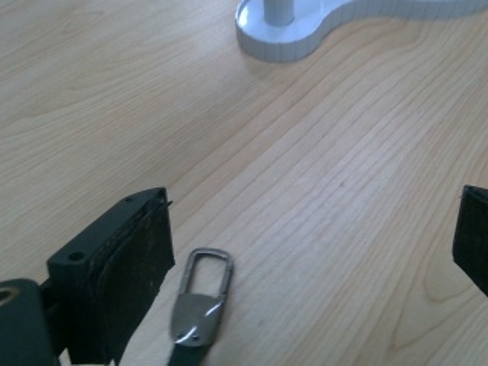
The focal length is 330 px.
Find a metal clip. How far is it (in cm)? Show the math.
Position in the image: (199, 308)
Edge pixels: (189, 345), (213, 249)
Size in the image = sqrt((213 - 189)**2 + (345 - 249)**2) = 99 px
Real size ~ 4.2 cm
Distance from the camera = focal length * real size / size in the image = 330 * 4.2 / 99 = 14.0 cm
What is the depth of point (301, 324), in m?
0.146
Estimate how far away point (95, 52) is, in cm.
22.3
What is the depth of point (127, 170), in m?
0.181
